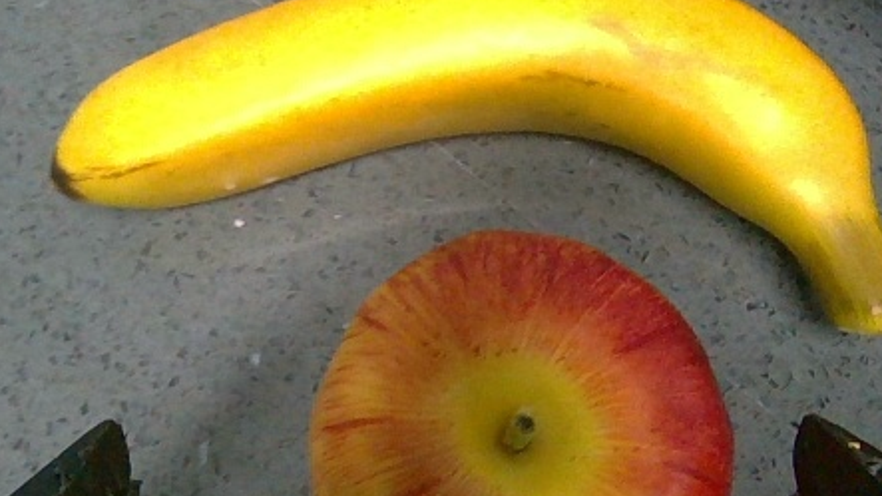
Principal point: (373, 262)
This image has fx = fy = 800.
Output the position of the apple minus the position of the fingertips, along camera axes x right, y down, z forward, in cm.
(1.2, 0.2, 0.8)

What are the components, in cm, of the vector that starts at the fingertips and ends at the banana? Use camera axes x right, y down, z forward.
(4.4, -6.6, 6.7)

